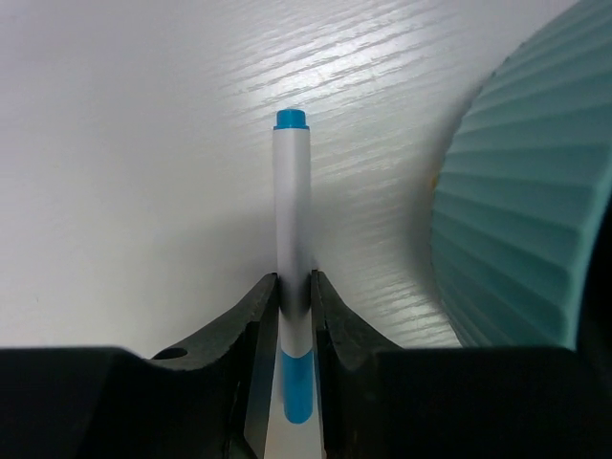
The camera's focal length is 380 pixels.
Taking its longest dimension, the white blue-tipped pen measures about 0.13 m.
